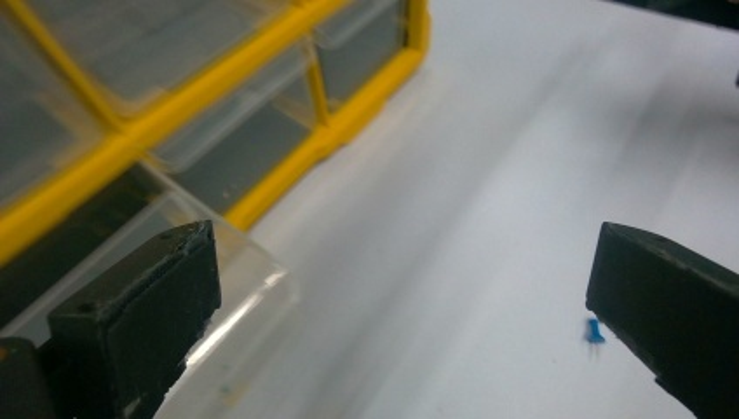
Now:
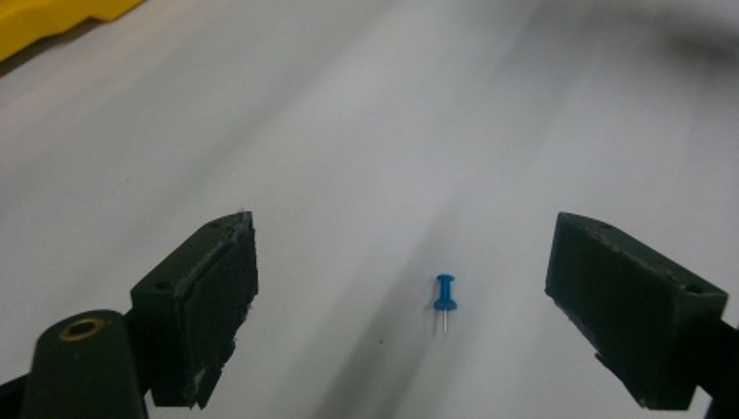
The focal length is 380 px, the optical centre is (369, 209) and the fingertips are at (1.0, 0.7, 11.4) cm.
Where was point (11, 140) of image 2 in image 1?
[309, 225]
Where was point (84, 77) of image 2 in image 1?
[341, 183]
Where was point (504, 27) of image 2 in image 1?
[616, 132]
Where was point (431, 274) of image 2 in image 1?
[583, 318]
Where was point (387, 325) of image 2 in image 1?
[557, 351]
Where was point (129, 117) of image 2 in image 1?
[372, 209]
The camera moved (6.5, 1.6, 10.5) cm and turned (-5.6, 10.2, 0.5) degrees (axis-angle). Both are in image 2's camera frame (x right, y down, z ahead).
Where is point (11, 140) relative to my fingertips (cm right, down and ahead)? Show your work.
Match in image 1: (309, 225)
Lens distortion: small
Corrected for the turn = (309, 225) rotated by (5.6, -10.2, -0.5) degrees = (237, 188)
Parallax in x = 237 - 11 = 226 px
Pixels from centre = 237 - 369 = -132 px
Depth = (focal length * move right - pixels from centre * move ahead) / parallax = (380 * 6.5 - (-132) * 10.5) / 226 = (2470 - (-1386)) / 226 = 3856 / 226 = 17.1 cm
Right of the camera: about -16.3 cm
Down from the camera: about -3.1 cm
Offset = (right, down, depth) - fingertips = (-16.3, -3.1, 17.1) - (1.0, 0.7, 11.4) = (-17.3, -3.8, 5.7) cm
Would the fingertips close on that exact spot? no
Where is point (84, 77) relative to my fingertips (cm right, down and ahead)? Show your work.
Match in image 1: (341, 183)
Lens distortion: small
Corrected for the turn = (341, 183) rotated by (5.6, -10.2, -0.5) degrees = (270, 144)
Parallax in x = 270 - 84 = 186 px
Pixels from centre = 270 - 369 = -99 px
Depth = (focal length * move right - pixels from centre * move ahead) / parallax = (380 * 6.5 - (-99) * 10.5) / 186 = (2470 - (-1039.5)) / 186 = 3509.5 / 186 = 18.9 cm
Right of the camera: about -14.4 cm
Down from the camera: about -6.7 cm
Offset = (right, down, depth) - fingertips = (-14.4, -6.7, 18.9) - (1.0, 0.7, 11.4) = (-15.4, -7.4, 7.5) cm
Would the fingertips close on that exact spot? no
